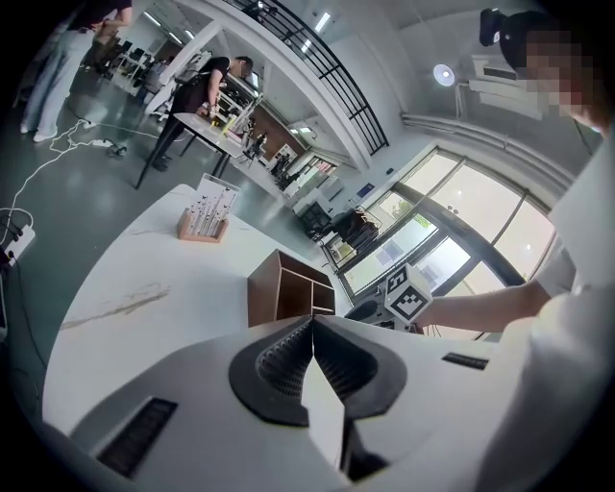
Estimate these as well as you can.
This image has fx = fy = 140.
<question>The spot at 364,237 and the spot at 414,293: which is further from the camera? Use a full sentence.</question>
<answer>Looking at the spot at 364,237 and the spot at 414,293, the one further back is the spot at 364,237.</answer>
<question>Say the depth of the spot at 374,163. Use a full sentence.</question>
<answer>The camera sees the spot at 374,163 at a depth of 3.73 m.</answer>
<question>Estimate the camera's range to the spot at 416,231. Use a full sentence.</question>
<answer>The distance from the camera to the spot at 416,231 is 2.58 m.</answer>
